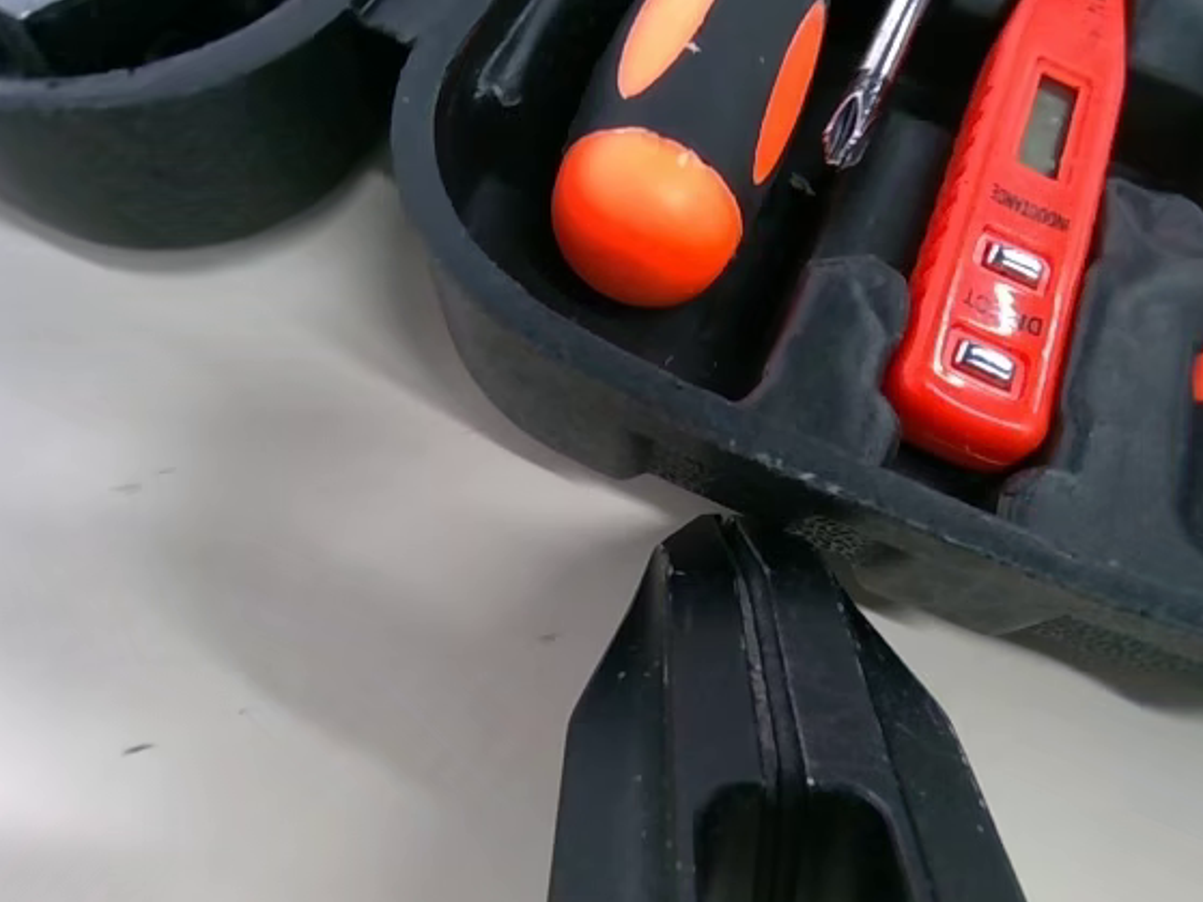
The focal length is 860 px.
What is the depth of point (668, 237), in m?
0.09
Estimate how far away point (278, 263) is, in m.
0.11
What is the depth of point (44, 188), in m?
0.09
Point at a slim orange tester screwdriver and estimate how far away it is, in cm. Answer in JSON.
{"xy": [975, 371], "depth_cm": 9.0}
